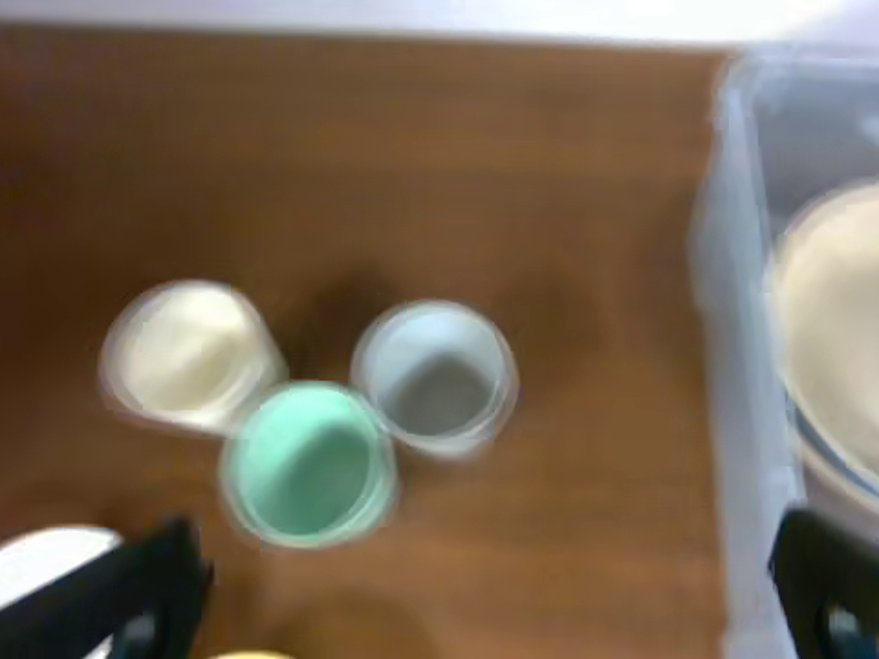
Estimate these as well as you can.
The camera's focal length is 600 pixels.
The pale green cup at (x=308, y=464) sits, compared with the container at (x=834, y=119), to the left in the photo.
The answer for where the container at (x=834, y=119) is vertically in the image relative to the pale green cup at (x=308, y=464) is up.
